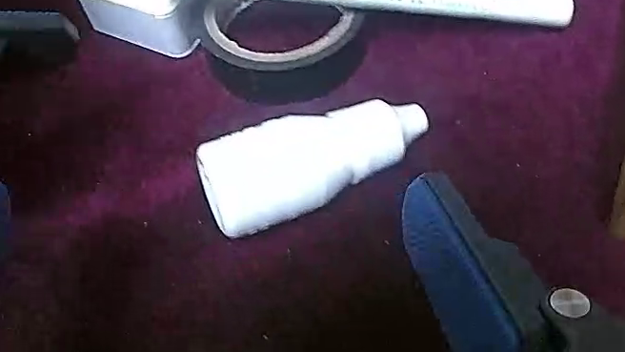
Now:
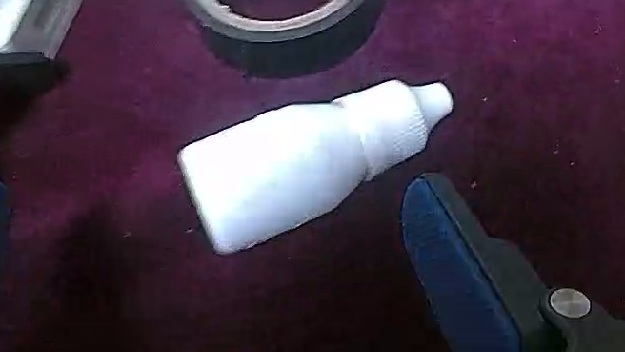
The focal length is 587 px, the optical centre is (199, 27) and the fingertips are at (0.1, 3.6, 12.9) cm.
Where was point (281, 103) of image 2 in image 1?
[281, 115]
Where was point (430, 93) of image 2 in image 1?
[408, 113]
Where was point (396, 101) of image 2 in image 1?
[380, 118]
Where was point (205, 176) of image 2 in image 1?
[214, 173]
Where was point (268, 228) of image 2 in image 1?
[268, 217]
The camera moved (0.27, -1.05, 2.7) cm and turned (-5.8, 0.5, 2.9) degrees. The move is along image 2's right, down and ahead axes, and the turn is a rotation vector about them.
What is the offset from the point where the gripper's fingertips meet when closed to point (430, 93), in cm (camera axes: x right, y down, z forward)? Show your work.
Match in image 1: (408, 113)
Lens distortion: significant, but it mostly cancels in the depth
Without the rotation = (408, 113) rotated by (5.8, -0.5, -2.9) degrees = (403, 42)
Disparity in y = 42 - 93 = -51 px
Pixels from centre = 42 - 27 = 15 px
Depth = (focal length * move down - pixels from centre * move ahead) / disparity = (587 * (-1.05) - 15 * 2.7) / (-51) = (-616.35 - 40.5) / (-51) = -656.85 / (-51) = 12.9 cm
Right of the camera ≈ 5.4 cm
Down from the camera ≈ 1.5 cm
Offset = (right, down, depth) - fingertips = (5.4, 1.5, 12.9) - (0.1, 3.6, 12.9) = (5.3, -2.1, 0.0) cm
If I closed now, would that point be between the fingertips? no
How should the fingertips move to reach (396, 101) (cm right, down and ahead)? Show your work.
Match in image 1: (380, 118)
Lens distortion: small
Without the rotation = (380, 118) rotated by (5.8, -0.5, -2.9) degrees = (376, 49)
Disparity in y = 49 - 101 = -52 px
Pixels from centre = 49 - 27 = 22 px
Depth = (focal length * move down - pixels from centre * move ahead) / disparity = (587 * (-1.05) - 22 * 2.7) / (-52) = (-616.35 - 59.4) / (-52) = -675.75 / (-52) = 13.0 cm
Right of the camera ≈ 4.6 cm
Down from the camera ≈ 1.7 cm
Offset = (right, down, depth) - fingertips = (4.6, 1.7, 13.0) - (0.1, 3.6, 12.9) = (4.5, -1.9, 0.1) cm
If I closed now, would that point be between the fingertips? no
